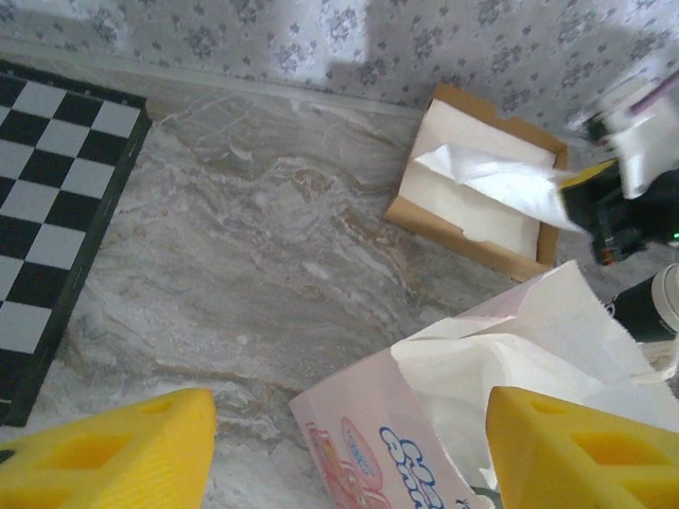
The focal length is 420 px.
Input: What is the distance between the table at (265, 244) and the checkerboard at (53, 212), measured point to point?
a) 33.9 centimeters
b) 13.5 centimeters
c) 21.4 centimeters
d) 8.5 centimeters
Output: c
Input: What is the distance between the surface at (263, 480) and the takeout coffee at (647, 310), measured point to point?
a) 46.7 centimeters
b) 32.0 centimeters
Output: a
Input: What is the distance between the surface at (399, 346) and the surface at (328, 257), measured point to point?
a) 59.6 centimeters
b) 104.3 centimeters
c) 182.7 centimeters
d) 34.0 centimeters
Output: d
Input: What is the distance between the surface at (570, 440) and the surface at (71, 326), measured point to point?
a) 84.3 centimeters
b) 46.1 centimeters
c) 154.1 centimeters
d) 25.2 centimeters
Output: b
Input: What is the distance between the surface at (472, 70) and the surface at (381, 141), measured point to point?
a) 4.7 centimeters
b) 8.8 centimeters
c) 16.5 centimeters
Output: c
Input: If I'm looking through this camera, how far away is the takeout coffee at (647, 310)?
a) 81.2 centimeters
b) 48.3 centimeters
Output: b
